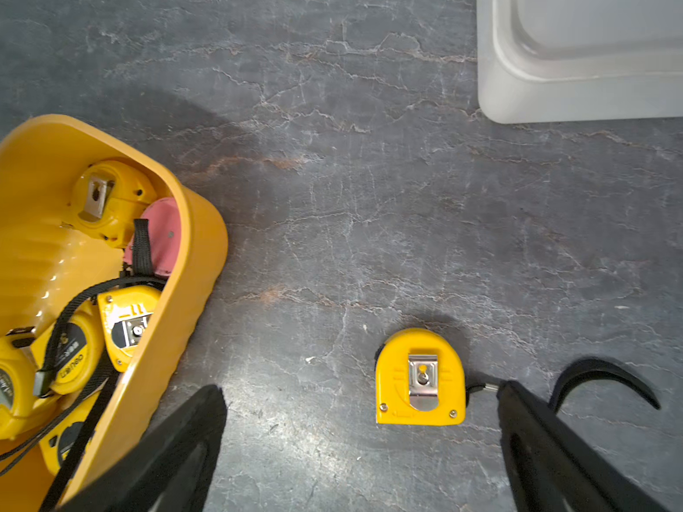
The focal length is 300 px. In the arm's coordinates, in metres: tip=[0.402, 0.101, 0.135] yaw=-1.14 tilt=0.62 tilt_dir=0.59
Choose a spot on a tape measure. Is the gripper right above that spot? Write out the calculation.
Tape measure: at (421, 395)
Spot straight below the gripper: (378, 340)
Error right in the image ≈ 0.029 m
Error up in the image ≈ -0.028 m
Image right, in the arm's axes = (cos(yaw), sin(yaw)) = (cos(-1.14), sin(-1.14)) = (0.418, -0.909)
Image up, in the arm's axes = (-sin(yaw), cos(yaw)) = (0.909, 0.418)
Move = error right * image right + error up * image up = 0.029 * (0.418, -0.909) + (-0.028) * (0.909, 0.418) = (-0.013, -0.038) m
Goal = tip + move = (0.402, 0.101) + (-0.013, -0.038) = (0.389, 0.063) m
Distance to move = sqrt((-0.013)^2 + (-0.038)^2) = 0.040 m
Lined up (within 0.02 m)? 0.040 >= 0.02, so no
